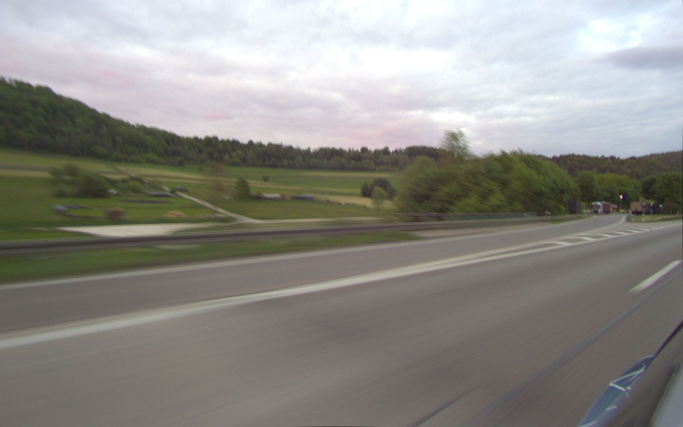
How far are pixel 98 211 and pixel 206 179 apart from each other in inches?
1011

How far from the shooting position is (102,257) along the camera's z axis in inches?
356

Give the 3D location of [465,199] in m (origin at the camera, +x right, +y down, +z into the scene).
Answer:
(15.63, -1.17, 42.84)

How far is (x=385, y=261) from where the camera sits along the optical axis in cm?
994

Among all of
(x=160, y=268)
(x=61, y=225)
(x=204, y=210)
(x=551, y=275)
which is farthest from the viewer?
(x=61, y=225)

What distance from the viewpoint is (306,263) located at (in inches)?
371

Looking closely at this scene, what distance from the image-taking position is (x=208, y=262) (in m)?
9.64

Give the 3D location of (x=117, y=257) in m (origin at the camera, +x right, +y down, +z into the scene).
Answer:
(-5.53, 1.16, 8.90)

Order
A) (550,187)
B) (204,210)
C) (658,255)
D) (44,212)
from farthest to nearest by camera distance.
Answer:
(44,212) > (550,187) > (204,210) > (658,255)

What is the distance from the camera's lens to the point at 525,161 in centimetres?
5325

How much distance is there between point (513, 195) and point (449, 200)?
26.3ft

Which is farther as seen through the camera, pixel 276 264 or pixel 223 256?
pixel 223 256

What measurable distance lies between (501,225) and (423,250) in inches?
772

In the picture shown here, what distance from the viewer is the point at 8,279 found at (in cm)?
719

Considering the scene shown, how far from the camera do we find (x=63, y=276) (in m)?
7.57

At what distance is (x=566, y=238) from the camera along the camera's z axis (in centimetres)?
1819

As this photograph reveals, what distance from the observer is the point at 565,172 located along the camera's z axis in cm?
6495

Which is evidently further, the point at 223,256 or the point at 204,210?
the point at 204,210

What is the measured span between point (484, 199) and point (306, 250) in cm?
3886

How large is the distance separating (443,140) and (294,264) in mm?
58802

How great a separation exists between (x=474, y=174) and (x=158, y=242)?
1839 inches

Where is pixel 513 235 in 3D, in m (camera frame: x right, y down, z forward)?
(10.11, 1.43, 20.16)

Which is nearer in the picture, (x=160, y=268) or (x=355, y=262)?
(x=160, y=268)
